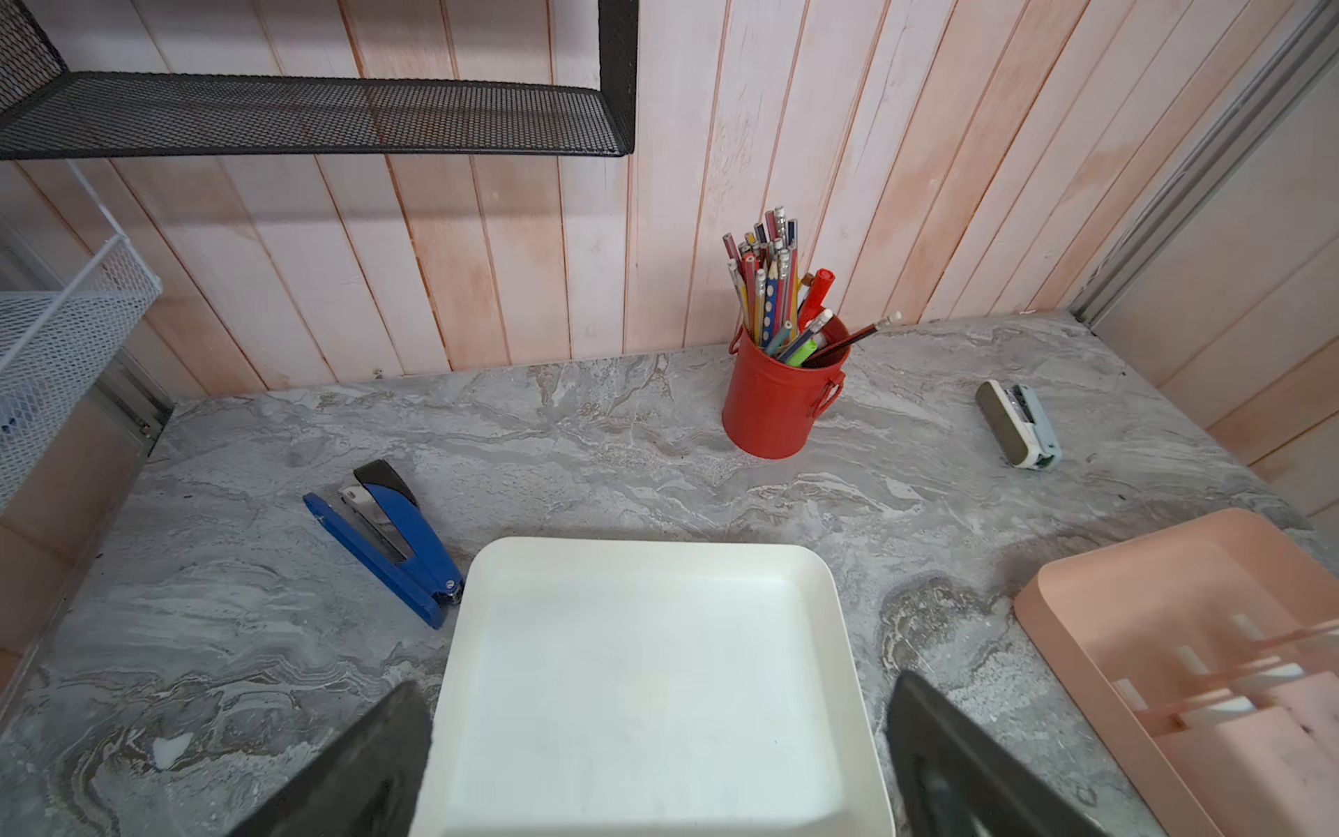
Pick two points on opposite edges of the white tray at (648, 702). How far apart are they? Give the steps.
Physical span ≈ 27.1 cm
Edge pixels: (442, 687), (858, 687)
Span in the image = 858 - 442 = 416 px
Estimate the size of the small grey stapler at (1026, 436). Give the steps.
Physical span ≈ 9.8 cm
Edge pixels: (997, 381), (1044, 469)
Span in the image = √((1044 - 997)² + (469 - 381)²) = 100 px
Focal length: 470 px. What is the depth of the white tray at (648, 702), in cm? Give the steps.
Depth = focal length · physical span / span in the image = 470 · 27.1 / 416 = 30.6 cm
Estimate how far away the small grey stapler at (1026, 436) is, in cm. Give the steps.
Depth = focal length · physical span / span in the image = 470 · 9.8 / 100 = 46.1 cm
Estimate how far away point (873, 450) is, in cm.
47.7
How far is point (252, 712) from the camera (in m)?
0.305
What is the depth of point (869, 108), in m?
0.441
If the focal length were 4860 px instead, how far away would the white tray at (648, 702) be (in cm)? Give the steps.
Depth = focal length · physical span / span in the image = 4860 · 27.1 / 416 = 316.6 cm
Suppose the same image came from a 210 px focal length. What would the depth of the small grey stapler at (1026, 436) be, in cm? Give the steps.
Depth = focal length · physical span / span in the image = 210 · 9.8 / 100 = 20.6 cm
